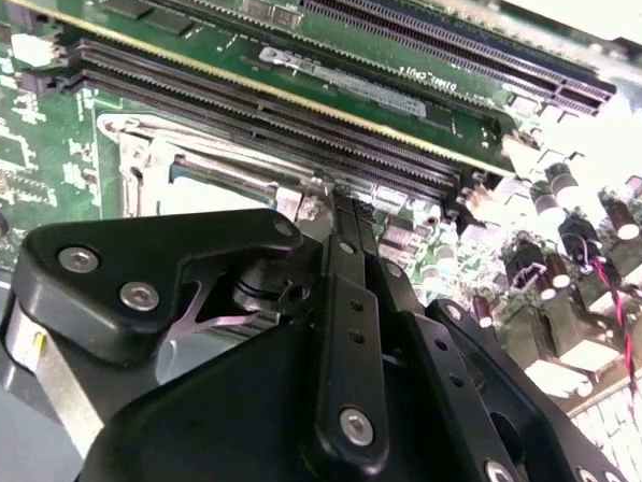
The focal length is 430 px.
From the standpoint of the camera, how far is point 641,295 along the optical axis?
0.15m

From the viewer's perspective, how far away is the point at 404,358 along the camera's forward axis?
0.303 ft

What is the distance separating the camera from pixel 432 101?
12.8cm

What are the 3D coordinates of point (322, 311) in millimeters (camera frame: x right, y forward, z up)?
(0, 87, -14)

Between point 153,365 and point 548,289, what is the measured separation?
14.8 centimetres

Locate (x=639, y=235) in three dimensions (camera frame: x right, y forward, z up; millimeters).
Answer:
(112, 152, 2)

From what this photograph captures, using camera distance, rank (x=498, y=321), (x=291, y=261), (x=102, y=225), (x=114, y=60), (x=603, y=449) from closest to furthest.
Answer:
(x=102, y=225) → (x=291, y=261) → (x=114, y=60) → (x=603, y=449) → (x=498, y=321)

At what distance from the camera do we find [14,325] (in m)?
0.07

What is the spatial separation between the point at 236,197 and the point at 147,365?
96 mm

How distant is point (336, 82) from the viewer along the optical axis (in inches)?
4.51

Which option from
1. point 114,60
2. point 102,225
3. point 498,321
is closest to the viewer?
point 102,225

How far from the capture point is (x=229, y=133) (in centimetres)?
14.9

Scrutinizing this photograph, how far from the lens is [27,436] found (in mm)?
182

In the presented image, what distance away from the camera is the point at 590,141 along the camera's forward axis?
0.14 meters

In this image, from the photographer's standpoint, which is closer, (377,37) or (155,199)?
(377,37)

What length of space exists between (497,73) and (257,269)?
0.272 feet

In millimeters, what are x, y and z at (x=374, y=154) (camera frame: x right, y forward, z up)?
(18, 146, 29)

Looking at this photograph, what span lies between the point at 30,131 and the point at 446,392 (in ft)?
0.58

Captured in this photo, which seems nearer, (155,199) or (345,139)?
(345,139)

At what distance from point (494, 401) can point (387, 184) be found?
3.15 inches

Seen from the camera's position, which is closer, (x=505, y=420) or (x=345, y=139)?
(x=505, y=420)

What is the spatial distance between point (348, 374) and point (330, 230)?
0.07 metres

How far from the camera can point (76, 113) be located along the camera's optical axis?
0.15 metres
